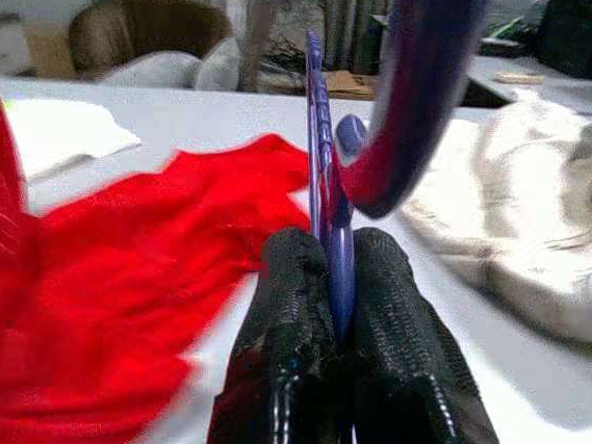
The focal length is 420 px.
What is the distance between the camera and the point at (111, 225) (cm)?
33.9
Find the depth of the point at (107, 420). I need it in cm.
21.7
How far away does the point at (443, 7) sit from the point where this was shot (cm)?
6.1
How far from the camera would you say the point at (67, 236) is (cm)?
32.7
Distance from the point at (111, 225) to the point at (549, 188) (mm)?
416
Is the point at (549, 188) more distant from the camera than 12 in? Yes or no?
yes
